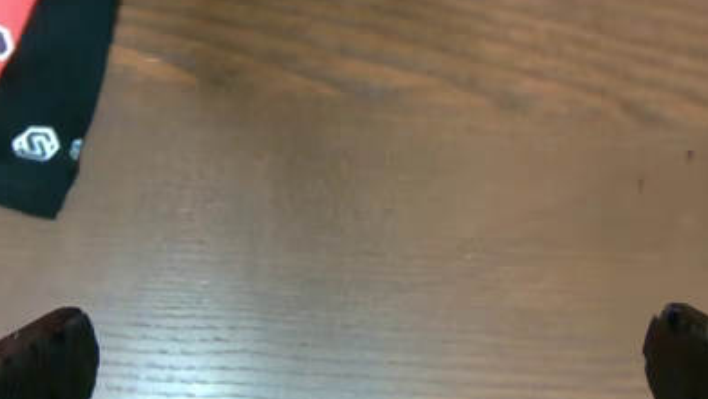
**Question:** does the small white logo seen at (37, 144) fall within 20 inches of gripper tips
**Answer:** yes

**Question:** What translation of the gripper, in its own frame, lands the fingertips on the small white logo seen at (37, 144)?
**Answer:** left 6.1 inches, down 2.1 inches, forward 6.7 inches

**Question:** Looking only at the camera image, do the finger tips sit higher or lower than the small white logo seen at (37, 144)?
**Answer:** lower

